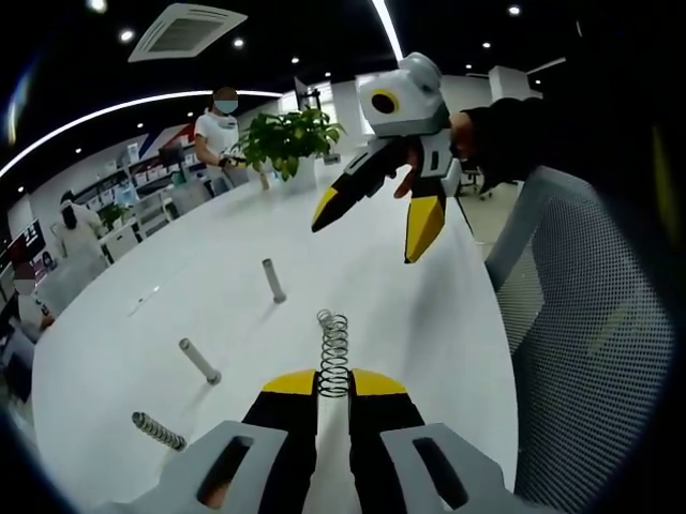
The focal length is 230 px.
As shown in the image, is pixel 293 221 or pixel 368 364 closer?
pixel 368 364

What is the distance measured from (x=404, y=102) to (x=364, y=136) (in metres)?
5.218

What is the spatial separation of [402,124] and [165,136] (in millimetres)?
6248

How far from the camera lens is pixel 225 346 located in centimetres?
22.1

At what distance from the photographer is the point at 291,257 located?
372mm

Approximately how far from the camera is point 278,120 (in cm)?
65.9

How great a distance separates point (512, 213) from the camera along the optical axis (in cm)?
23.7

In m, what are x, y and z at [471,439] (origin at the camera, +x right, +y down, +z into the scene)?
(0.096, 0.125, 0.106)

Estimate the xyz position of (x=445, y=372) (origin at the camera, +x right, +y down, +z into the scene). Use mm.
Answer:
(91, 90, 162)

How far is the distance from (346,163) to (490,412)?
1.393m

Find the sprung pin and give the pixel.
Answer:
(158,429)

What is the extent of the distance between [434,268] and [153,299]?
488 mm

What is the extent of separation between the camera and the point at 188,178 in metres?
3.243

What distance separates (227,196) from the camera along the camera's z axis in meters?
1.084

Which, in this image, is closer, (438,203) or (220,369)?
(438,203)

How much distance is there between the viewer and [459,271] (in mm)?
273

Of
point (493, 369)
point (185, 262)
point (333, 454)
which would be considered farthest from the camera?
point (185, 262)

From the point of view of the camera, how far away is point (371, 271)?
304 millimetres
